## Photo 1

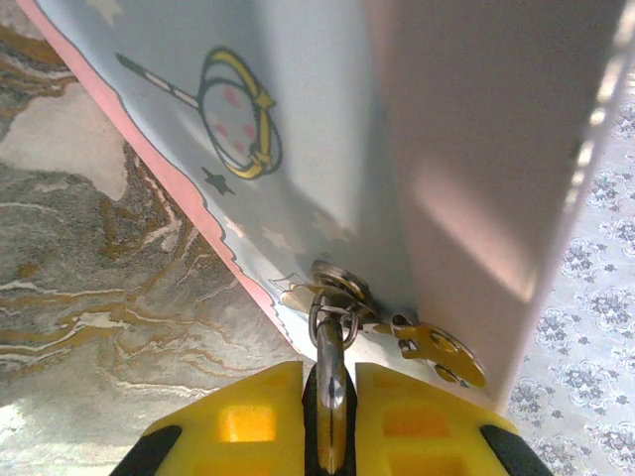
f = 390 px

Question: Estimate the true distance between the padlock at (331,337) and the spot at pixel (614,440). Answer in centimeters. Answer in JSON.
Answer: {"result_cm": 65.7}

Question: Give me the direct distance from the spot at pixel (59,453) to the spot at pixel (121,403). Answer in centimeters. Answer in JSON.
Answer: {"result_cm": 1.5}

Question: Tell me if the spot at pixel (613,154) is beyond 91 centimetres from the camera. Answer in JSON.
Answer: {"result": false}

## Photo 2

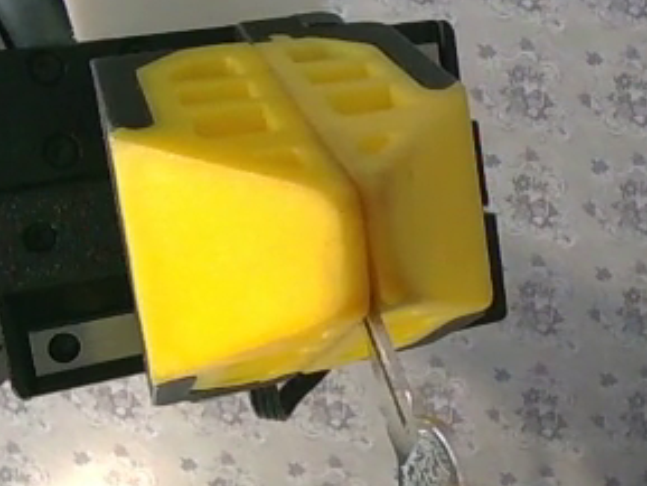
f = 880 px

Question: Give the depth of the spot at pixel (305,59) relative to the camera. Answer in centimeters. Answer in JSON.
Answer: {"result_cm": 14.5}

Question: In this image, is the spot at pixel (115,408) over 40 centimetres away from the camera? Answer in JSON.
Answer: {"result": true}

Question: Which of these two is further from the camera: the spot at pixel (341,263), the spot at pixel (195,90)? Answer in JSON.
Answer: {"result": "spot at pixel (195,90)"}

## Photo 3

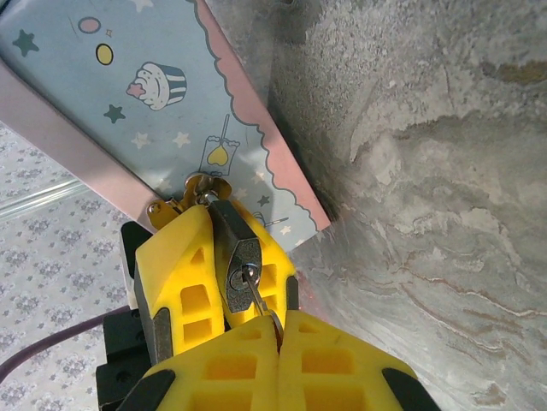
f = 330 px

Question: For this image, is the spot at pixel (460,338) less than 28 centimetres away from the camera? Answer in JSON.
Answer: {"result": true}

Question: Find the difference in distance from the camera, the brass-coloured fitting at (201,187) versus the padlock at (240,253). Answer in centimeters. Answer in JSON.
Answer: {"result_cm": 4.0}

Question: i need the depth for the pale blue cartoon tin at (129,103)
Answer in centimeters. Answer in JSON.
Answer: {"result_cm": 13.4}

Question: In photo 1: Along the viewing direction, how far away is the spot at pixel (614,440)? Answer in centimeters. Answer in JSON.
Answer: {"result_cm": 53.0}

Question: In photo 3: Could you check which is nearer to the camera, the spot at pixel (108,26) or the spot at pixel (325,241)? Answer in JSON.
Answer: {"result": "spot at pixel (108,26)"}

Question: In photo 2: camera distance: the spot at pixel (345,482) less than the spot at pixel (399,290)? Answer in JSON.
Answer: {"result": false}

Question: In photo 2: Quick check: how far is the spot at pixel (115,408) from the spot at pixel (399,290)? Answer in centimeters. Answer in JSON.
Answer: {"result_cm": 64.3}

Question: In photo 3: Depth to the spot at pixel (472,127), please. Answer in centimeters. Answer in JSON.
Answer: {"result_cm": 7.9}

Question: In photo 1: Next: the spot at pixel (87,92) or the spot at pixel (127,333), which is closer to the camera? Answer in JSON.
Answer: {"result": "spot at pixel (87,92)"}

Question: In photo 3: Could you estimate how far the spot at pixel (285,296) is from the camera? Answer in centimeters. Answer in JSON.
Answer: {"result_cm": 14.0}

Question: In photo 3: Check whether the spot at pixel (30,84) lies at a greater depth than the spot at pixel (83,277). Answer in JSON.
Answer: {"result": false}

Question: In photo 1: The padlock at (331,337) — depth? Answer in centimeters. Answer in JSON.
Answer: {"result_cm": 7.6}

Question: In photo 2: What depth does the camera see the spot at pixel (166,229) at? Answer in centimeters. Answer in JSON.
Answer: {"result_cm": 11.1}

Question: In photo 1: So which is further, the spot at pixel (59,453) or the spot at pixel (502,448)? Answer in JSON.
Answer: {"result": "spot at pixel (59,453)"}

